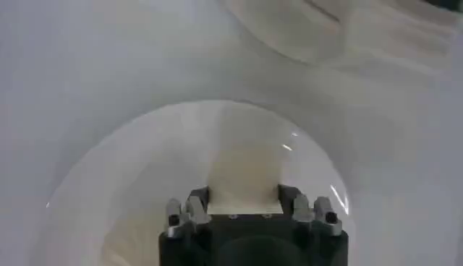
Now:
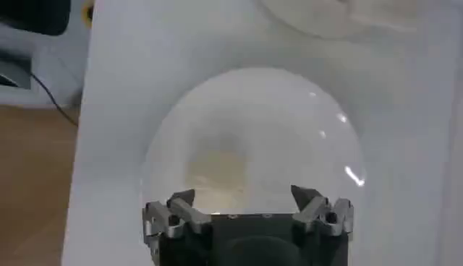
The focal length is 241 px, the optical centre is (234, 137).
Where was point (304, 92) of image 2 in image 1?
[281, 135]
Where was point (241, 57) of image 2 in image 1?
[203, 83]
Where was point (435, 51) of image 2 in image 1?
[451, 91]
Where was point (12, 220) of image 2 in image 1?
out of view
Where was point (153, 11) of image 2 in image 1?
[86, 16]
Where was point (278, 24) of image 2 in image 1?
[256, 44]
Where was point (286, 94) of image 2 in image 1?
[258, 136]
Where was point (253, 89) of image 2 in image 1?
[213, 127]
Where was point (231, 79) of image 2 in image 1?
[183, 113]
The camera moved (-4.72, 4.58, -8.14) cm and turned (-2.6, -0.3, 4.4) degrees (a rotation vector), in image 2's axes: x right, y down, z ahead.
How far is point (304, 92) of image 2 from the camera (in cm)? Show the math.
In image 1: (281, 135)
Lens distortion: small
Corrected for the turn = (281, 135) rotated by (2.6, 0.3, -4.4) degrees = (282, 120)
Parallax in y = 120 − 92 = 28 px
Pixels from centre = 120 − 137 = -17 px
Depth = (focal length × move down − pixels from centre × move ahead) ÷ parallax = (241 × 4.58 − (-17) × (-8.14)) ÷ 28 = (1103.78 − 138.38) ÷ 28 = 965.4 ÷ 28 = 34.5 cm
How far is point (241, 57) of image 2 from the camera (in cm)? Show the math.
In image 1: (203, 83)
Lens distortion: small
Corrected for the turn = (203, 83) rotated by (2.6, 0.3, -4.4) degrees = (199, 74)
Parallax in x = 199 − 241 = -42 px
Pixels from centre = 199 − 234 = -35 px
Depth = (focal length × move right − pixels from centre × move ahead) ÷ parallax = (241 × (-4.72) − (-35) × (-8.14)) ÷ (-42) = (-1137.52 − 284.9) ÷ (-42) = -1422.42 ÷ (-42) = 33.9 cm
